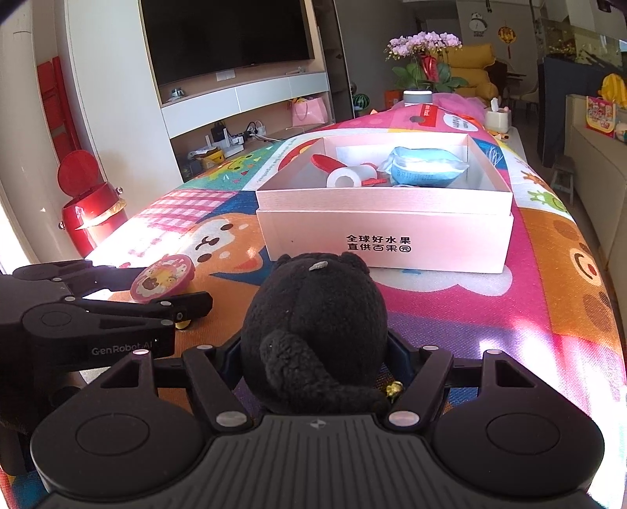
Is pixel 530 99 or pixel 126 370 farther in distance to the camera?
pixel 530 99

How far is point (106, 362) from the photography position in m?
0.107

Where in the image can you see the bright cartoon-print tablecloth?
[548,274]

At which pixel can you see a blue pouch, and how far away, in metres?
(425, 166), 0.247 metres

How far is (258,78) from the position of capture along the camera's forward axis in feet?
6.296

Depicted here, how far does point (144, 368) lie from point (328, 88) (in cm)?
290.1

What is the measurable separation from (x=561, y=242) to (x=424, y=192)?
0.173 meters

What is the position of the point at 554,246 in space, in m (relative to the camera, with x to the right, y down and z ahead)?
(0.223, -0.016, 0.209)

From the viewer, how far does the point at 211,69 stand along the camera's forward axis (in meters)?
1.542

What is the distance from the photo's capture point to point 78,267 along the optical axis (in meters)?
0.175

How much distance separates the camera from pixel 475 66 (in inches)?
70.18

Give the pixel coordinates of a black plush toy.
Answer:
[313,333]

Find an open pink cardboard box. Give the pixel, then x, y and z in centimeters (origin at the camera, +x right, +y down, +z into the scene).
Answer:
(386, 230), at (4.9, -2.4, 20.6)

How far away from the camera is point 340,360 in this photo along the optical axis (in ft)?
0.304

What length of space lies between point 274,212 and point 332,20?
314.9 centimetres

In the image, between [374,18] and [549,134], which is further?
[374,18]

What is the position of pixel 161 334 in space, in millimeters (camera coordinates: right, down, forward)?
(-82, 37, 134)

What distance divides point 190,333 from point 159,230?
0.239m

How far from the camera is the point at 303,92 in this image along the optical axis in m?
2.190

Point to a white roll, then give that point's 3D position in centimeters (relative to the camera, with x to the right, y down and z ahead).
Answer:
[348,176], at (2.5, -7.0, 22.7)

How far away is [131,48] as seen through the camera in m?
0.975

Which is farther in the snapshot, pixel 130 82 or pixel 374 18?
pixel 374 18
